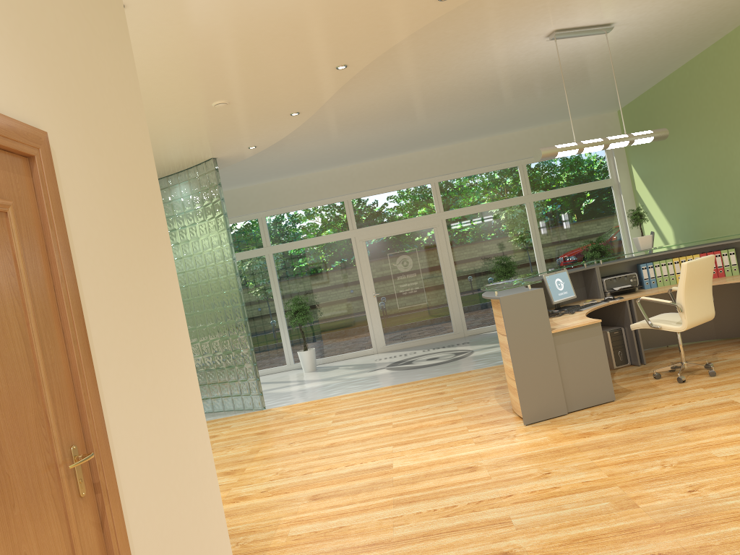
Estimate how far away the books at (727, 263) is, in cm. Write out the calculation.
Edge pixels: (724, 249), (729, 276)
Physical size ≈ 29.4 cm
Size in pixels = sqrt((729 - 724)^2 + (276 - 249)^2) = 27 px
Focal length ≈ 640 px
Distance = focal length * physical size / size in pixels = 640 * 29.4 / 27 = 696.9 cm
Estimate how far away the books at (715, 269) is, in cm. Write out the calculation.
Edge pixels: (710, 252), (716, 278)
Physical size ≈ 29.0 cm
Size in pixels = sqrt((716 - 710)^2 + (278 - 252)^2) = 27 px
Distance = focal length * physical size / size in pixels = 640 * 29.0 / 27 = 687.4 cm
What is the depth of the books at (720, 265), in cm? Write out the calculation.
Edge pixels: (716, 250), (721, 278)
Physical size ≈ 29.8 cm
Size in pixels = sqrt((721 - 716)^2 + (278 - 250)^2) = 28 px
Distance = focal length * physical size / size in pixels = 640 * 29.8 / 28 = 681.1 cm
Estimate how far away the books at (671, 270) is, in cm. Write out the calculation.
Edge pixels: (669, 258), (674, 285)
Physical size ≈ 29.9 cm
Size in pixels = sqrt((674 - 669)^2 + (285 - 258)^2) = 27 px
Distance = focal length * physical size / size in pixels = 640 * 29.9 / 27 = 708.7 cm
